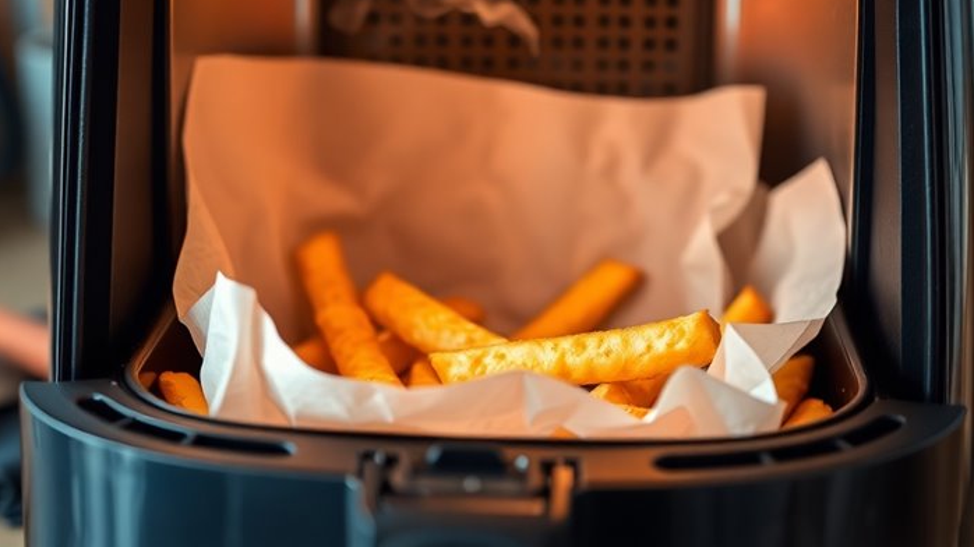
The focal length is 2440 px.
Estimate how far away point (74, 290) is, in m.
0.73
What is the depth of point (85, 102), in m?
0.72
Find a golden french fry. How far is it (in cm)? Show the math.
Location: (590, 352)
Edge pixels: (434, 366), (717, 341)
Size in pixels = sqrt((717 - 434)**2 + (366 - 341)**2) = 284 px
Actual size ~ 8.5 cm
Depth = focal length * actual size / size in pixels = 2440 * 8.5 / 284 = 73.0 cm
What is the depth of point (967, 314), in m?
0.71
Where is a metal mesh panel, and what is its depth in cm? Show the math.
Location: (571, 3)
Edge pixels: (327, 25), (701, 3)
Size in pixels = sqrt((701 - 327)**2 + (25 - 3)**2) = 375 px
Actual size ~ 13.6 cm
Depth = focal length * actual size / size in pixels = 2440 * 13.6 / 375 = 88.5 cm
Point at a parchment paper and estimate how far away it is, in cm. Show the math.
Location: (483, 236)
Edge pixels: (191, 214), (843, 258)
Size in pixels = sqrt((843 - 191)**2 + (258 - 214)**2) = 653 px
Actual size ~ 23.3 cm
Depth = focal length * actual size / size in pixels = 2440 * 23.3 / 653 = 87.1 cm
